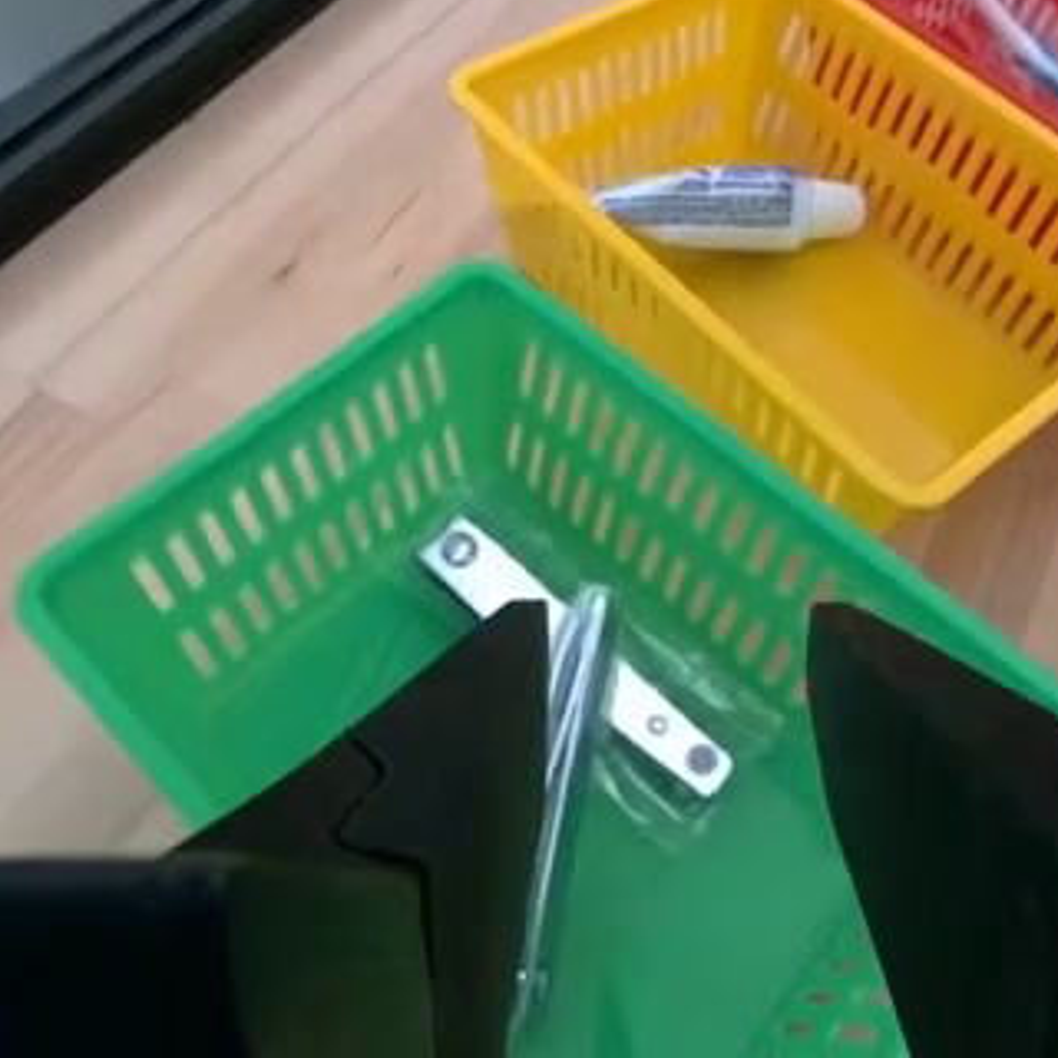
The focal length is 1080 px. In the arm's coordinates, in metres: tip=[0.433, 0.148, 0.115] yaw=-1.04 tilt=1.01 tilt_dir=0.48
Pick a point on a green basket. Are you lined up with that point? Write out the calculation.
Green basket: at (299, 514)
Going straight down, the gripper lands at: (594, 950)
Error right in the picture ≈ -0.061 m
Error up in the picture ≈ 0.073 m
Picture right, in the arm's axes = (cos(yaw), sin(yaw)) = (cos(-1.04), sin(-1.04)) = (0.506, -0.862)
Picture up, in the arm's axes = (-sin(yaw), cos(yaw)) = (0.862, 0.506)
Move = error right × picture right + error up × picture up = -0.061 × (0.506, -0.862) + 0.073 × (0.862, 0.506) = (0.032, 0.090) m
Goal = tip + move = (0.433, 0.148) + (0.032, 0.090) = (0.465, 0.238) m
Distance to move = √(0.032² + 0.090²) = 0.096 m
Lined up (within 0.02 m)? 0.096 ≥ 0.02, so no
